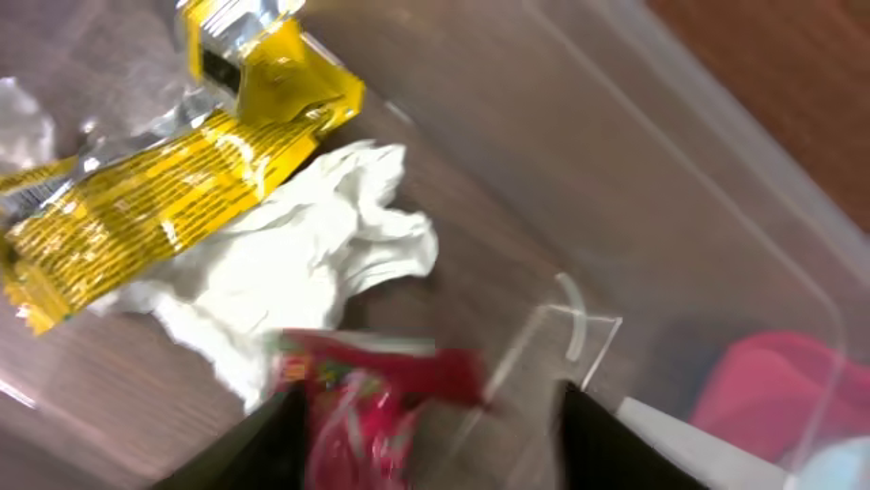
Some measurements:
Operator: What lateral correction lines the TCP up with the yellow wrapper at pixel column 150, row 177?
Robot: 8 centimeters left
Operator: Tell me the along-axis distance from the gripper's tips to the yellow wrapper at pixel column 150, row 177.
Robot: approximately 5 centimeters
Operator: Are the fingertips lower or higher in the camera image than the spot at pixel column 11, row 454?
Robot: higher
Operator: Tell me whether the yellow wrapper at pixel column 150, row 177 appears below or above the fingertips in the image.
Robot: above
